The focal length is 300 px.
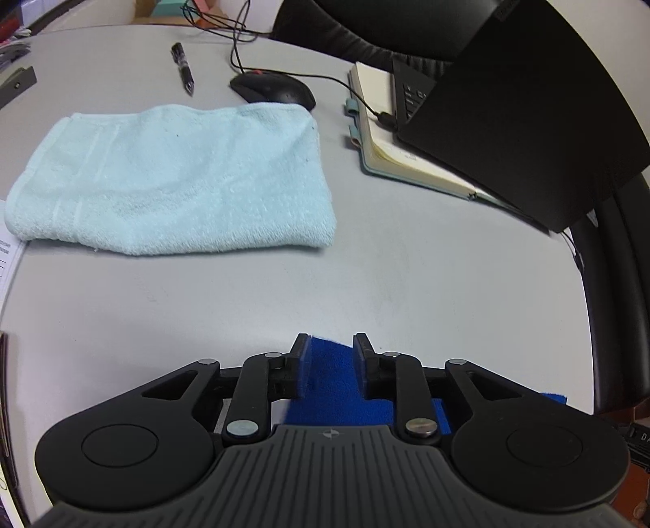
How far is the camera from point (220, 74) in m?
0.309

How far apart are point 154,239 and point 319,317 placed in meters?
0.138

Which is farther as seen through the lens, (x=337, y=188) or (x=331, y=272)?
(x=337, y=188)

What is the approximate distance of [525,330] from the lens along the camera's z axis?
29.8 cm

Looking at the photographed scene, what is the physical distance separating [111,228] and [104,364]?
10.0 centimetres

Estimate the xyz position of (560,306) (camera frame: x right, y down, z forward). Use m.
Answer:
(0.320, 0.055, 0.339)

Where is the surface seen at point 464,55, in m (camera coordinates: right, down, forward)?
(0.114, -0.184, 0.198)

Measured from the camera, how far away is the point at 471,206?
1.133 ft

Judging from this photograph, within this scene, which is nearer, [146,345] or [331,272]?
[146,345]

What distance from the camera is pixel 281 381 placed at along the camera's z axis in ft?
0.320

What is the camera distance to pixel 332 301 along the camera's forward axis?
0.783 feet

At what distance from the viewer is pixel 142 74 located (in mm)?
274

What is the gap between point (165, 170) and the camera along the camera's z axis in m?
0.218

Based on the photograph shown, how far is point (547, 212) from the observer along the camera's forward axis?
0.351 m

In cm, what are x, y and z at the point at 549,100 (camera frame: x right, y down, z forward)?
(21.3, -16.5, 20.8)

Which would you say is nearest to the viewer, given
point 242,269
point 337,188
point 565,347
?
point 242,269

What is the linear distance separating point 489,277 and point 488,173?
0.123 metres

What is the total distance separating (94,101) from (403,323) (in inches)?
16.66

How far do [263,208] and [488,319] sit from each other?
244 millimetres

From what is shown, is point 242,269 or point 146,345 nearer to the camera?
point 146,345

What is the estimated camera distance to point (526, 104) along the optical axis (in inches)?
8.77

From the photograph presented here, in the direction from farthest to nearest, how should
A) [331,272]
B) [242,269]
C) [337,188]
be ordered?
[337,188] → [331,272] → [242,269]

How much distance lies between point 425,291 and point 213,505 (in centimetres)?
25.8
